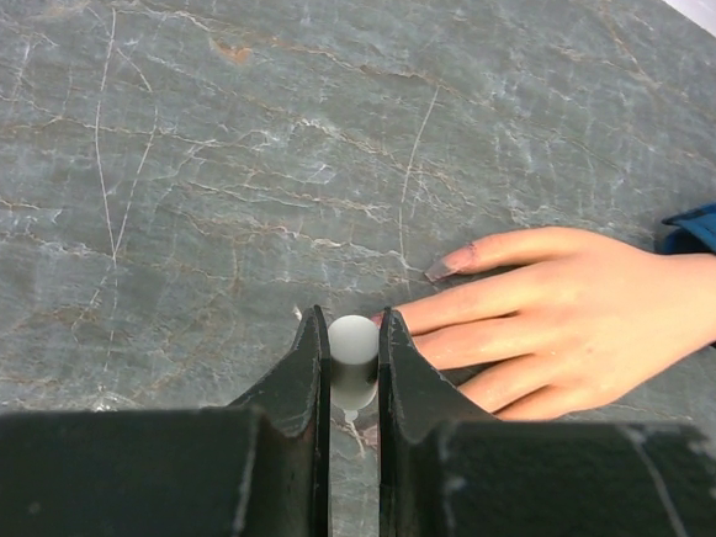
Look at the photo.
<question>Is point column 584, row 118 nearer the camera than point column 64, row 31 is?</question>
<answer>No</answer>
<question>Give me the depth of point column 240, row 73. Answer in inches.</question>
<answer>9.4</answer>
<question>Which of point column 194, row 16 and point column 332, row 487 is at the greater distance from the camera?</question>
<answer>point column 194, row 16</answer>
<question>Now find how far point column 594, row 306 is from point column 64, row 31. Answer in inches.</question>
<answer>10.5</answer>
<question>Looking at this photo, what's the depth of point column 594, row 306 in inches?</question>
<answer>8.2</answer>
